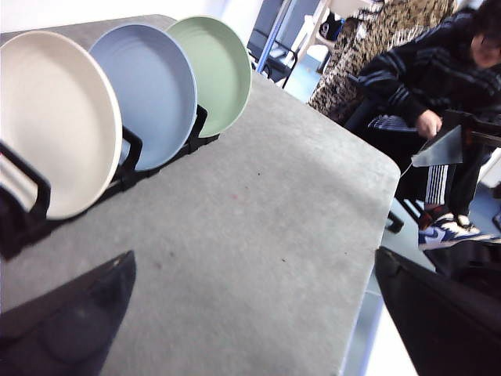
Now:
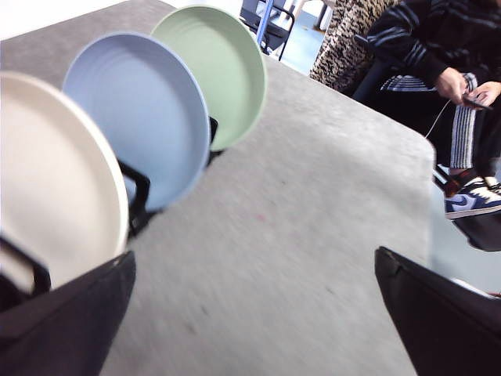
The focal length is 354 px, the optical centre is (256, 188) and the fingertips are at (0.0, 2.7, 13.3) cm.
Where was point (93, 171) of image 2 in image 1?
[98, 118]
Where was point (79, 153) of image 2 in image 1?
[90, 102]
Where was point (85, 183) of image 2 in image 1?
[90, 128]
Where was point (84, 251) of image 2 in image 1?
[80, 184]
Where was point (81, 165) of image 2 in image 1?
[90, 113]
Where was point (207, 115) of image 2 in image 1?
[196, 98]
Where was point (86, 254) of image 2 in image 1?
[80, 187]
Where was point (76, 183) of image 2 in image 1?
[82, 127]
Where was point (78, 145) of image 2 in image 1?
[91, 96]
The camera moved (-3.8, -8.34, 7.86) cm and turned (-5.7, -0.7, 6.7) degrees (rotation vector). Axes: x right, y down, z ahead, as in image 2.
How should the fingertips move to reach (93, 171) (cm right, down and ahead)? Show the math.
In image 1: (98, 118)
Lens distortion: small
Corrected for the turn = (98, 118) rotated by (5.7, 0.7, -6.7) degrees = (90, 100)
Disparity in y = 100 − 171 = -71 px
Pixels from centre = 100 − 188 = -88 px
Depth = (focal length × move down − pixels from centre × move ahead) ÷ disparity = (354 × (-8.34) − (-88) × 7.86) ÷ (-71) = (-2952.36 − (-691.68)) ÷ (-71) = -2260.68 ÷ (-71) = 31.8 cm
Right of the camera = (x − centre x) × depth ÷ focal length = (93 − 256) × 31.8 ÷ 354 = -14.6 cm
Down from the camera = (y − centre y) × depth ÷ focal length = (171 − 188) × 31.8 ÷ 354 = -1.5 cm
From the fingertips = (right, down, depth) − fingertips = (-14.6, -1.5, 31.8) − (0.0, 2.7, 13.3) = (-14.6, -4.2, 18.5) cm
Between the fingers? no
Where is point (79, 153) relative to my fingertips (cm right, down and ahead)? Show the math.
In image 1: (90, 102)
Lens distortion: small
Corrected for the turn = (90, 102) rotated by (5.7, 0.7, -6.7) degrees = (80, 85)
Disparity in y = 85 − 153 = -68 px
Pixels from centre = 85 − 188 = -103 px
Depth = (focal length × move down − pixels from centre × move ahead) ÷ disparity = (354 × (-8.34) − (-103) × 7.86) ÷ (-68) = (-2952.36 − (-809.58)) ÷ (-68) = -2142.78 ÷ (-68) = 31.5 cm
Right of the camera ≈ -15.6 cm
Down from the camera ≈ -3.1 cm
From the fingertips = (right, down, depth) − fingertips = (-15.6, -3.1, 31.5) − (0.0, 2.7, 13.3) = (-15.6, -5.8, 18.2) cm
Between the fingers? no
